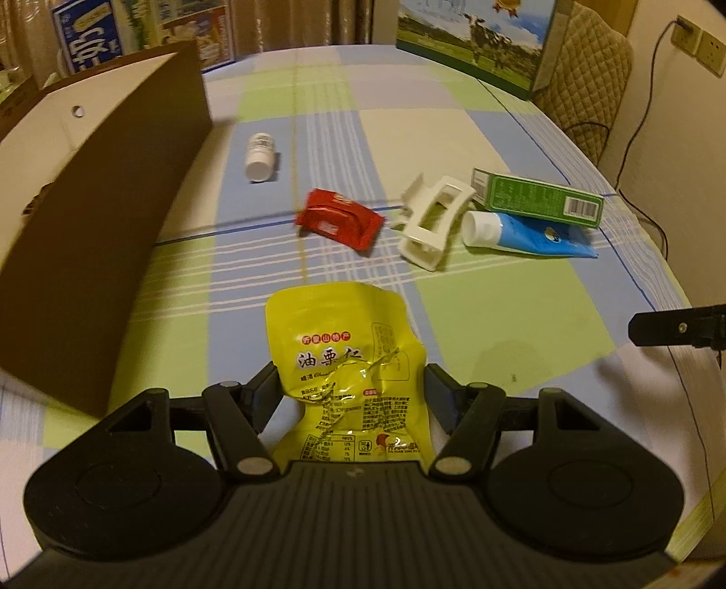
The width across the red packet works out to 3.4 cm.
A ruler laid along the red packet would read about 5.9 cm.
In this photo, of the green box at (540, 198) and the small white bottle, the more distant one is the small white bottle.
In the depth comparison of the blue tube and the brown cardboard box at (86, 225), the closer one is the brown cardboard box.
Of the yellow snack pouch and the red packet, the one in front from the camera's view is the yellow snack pouch.
